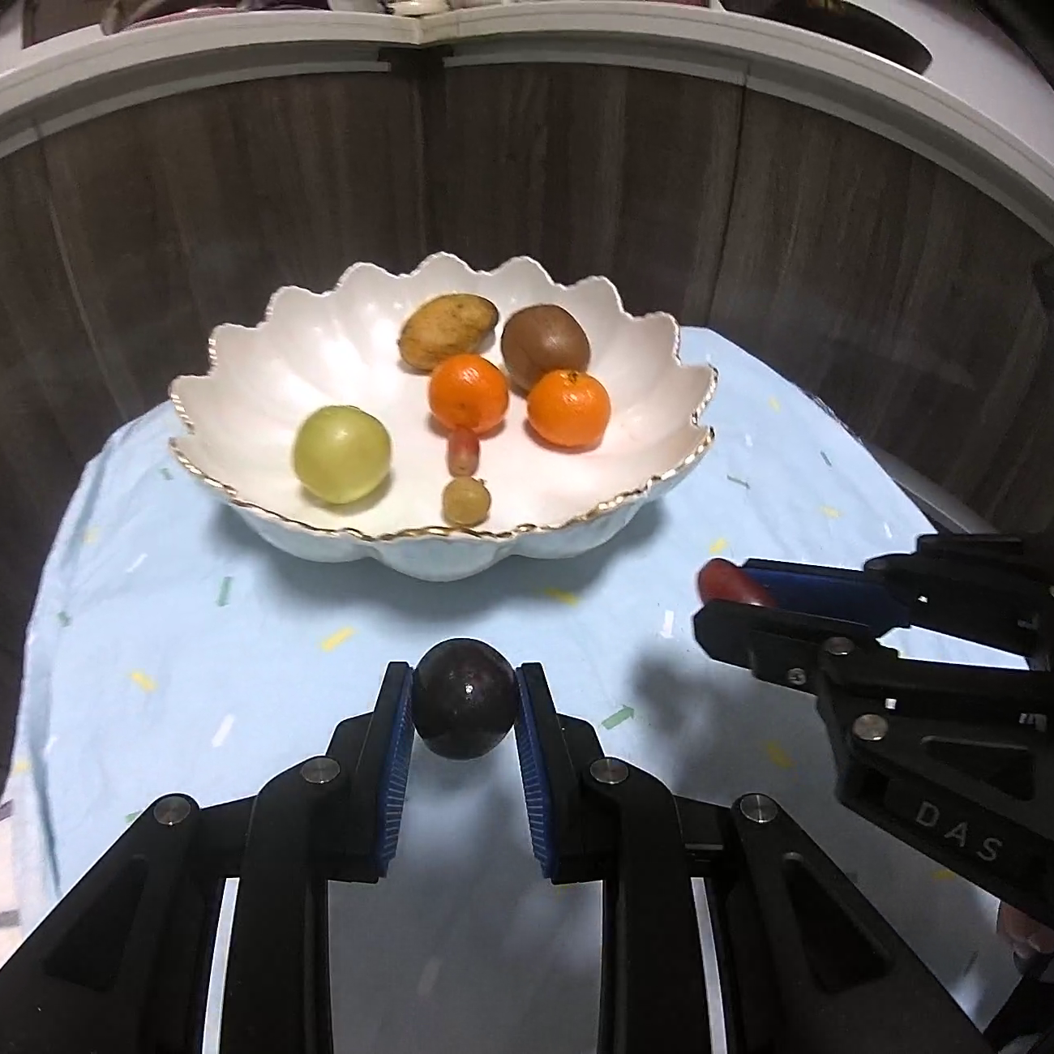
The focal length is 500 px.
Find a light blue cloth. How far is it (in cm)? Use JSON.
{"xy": [196, 660], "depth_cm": 19.2}
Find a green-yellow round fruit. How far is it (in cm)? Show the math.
Location: (340, 444)
Edge pixels: (293, 454), (391, 454)
Size in the image = 391 - 293 = 98 px
Actual size ≈ 4.7 cm
Depth = focal length * actual size / size in the image = 500 * 4.7 / 98 = 24.0 cm
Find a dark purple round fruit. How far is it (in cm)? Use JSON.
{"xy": [462, 693], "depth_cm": 10.3}
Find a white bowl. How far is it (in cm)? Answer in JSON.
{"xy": [318, 349], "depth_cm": 31.1}
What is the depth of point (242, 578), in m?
0.22
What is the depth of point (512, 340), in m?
0.29
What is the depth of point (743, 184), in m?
0.31
